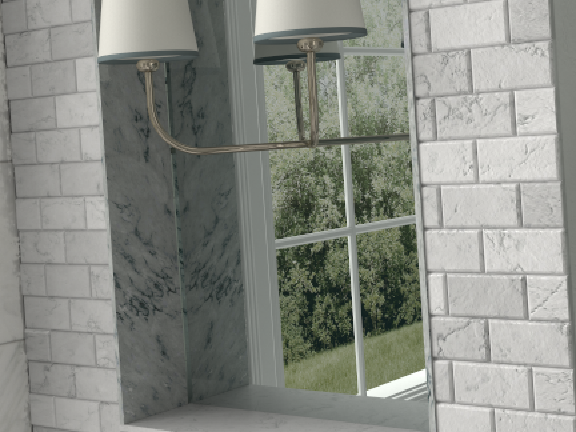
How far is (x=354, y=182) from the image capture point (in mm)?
2117

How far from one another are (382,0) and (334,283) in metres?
0.52

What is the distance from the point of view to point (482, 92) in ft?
5.70

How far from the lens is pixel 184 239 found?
2388mm

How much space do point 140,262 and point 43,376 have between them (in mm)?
333

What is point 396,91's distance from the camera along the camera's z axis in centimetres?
204

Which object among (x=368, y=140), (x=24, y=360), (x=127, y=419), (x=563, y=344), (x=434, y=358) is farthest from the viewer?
(x=24, y=360)

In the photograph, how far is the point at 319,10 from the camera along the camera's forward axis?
5.87 ft

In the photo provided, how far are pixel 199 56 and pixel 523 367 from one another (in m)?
0.80

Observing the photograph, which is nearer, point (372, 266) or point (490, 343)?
point (490, 343)

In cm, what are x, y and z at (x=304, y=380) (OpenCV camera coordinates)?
(3, 31, 223)

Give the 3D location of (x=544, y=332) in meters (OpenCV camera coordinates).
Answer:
(0.37, 0.17, 1.71)

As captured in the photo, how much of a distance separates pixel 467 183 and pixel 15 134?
105cm

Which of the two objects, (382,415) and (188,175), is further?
(188,175)

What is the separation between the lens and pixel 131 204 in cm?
229

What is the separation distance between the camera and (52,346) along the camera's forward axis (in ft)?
7.84

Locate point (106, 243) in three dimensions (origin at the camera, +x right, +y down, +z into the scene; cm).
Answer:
(-35, 5, 227)

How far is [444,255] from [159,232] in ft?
2.44

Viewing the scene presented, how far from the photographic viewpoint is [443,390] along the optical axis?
183 cm

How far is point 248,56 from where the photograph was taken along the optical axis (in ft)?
7.35

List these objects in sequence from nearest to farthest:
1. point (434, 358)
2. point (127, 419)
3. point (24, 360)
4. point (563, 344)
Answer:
point (563, 344) < point (434, 358) < point (127, 419) < point (24, 360)

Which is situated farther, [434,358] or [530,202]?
[434,358]

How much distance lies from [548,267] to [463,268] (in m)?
0.14
